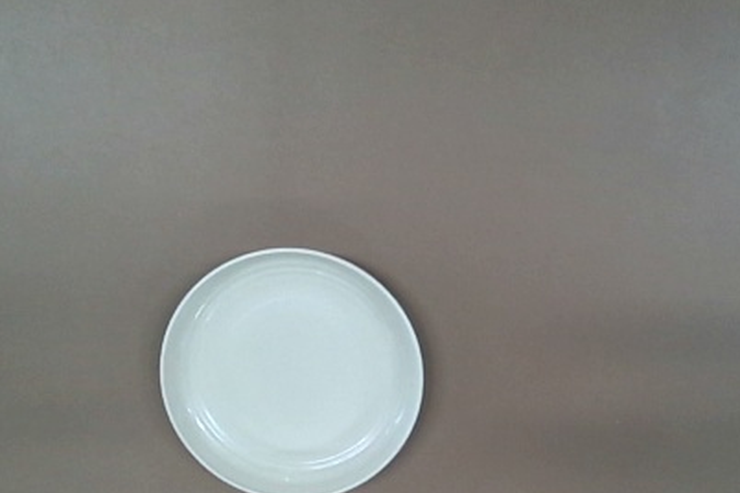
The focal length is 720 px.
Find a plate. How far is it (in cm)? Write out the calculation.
Pixel: (289, 354)
Edges: (161, 374), (422, 374)
Apparent size = 422 − 161 = 261 px
Physical size ≈ 19.9 cm
Distance = focal length × physical size ÷ apparent size = 720 × 19.9 ÷ 261 = 54.9 cm
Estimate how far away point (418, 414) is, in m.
0.571
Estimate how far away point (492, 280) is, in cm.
54.7
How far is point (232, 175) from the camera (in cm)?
52.9
